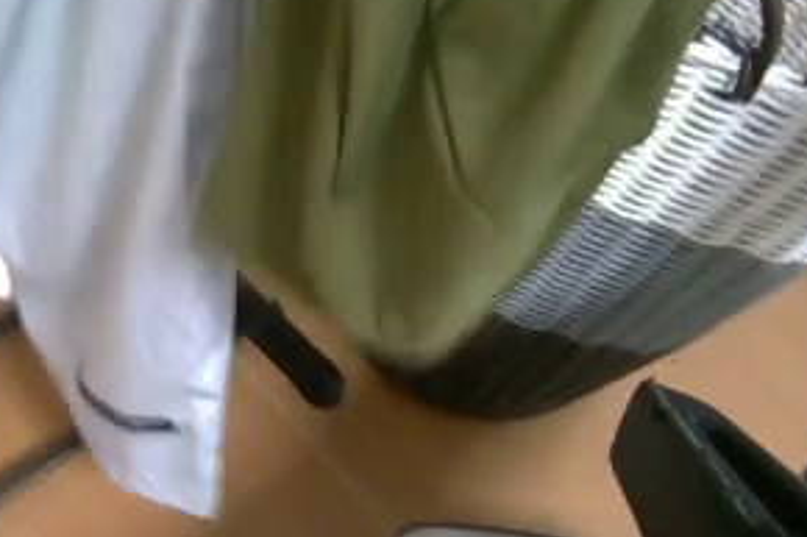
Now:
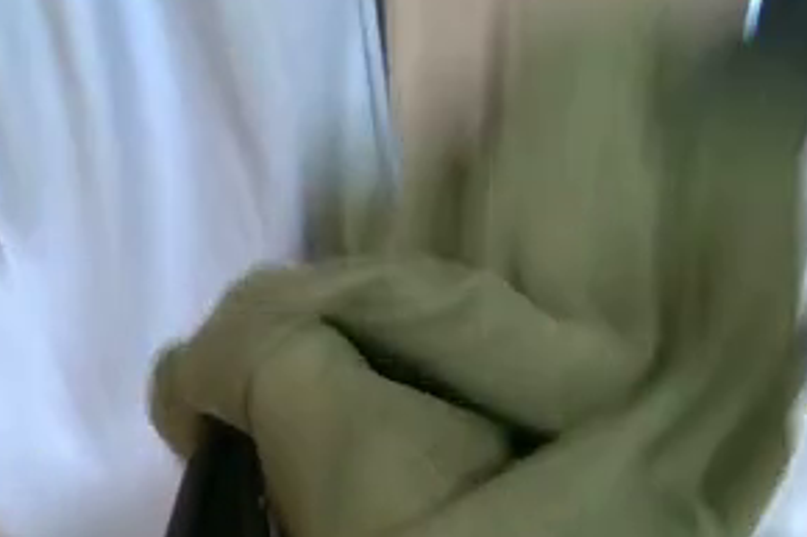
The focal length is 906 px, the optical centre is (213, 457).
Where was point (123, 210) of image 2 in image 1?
out of view
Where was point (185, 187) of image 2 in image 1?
out of view
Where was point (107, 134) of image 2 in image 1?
out of view
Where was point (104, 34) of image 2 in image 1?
out of view
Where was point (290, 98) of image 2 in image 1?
out of view
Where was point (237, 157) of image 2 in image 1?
out of view
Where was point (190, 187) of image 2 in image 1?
out of view
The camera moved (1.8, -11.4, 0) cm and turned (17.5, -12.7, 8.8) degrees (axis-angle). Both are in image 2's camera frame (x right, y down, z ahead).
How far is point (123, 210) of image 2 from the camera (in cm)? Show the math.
Same point in image 1: out of view, so can't triangulate
Depth ≈ 41.1 cm
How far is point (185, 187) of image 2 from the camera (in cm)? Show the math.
Same point in image 1: out of view, so can't triangulate
Depth ≈ 39.8 cm
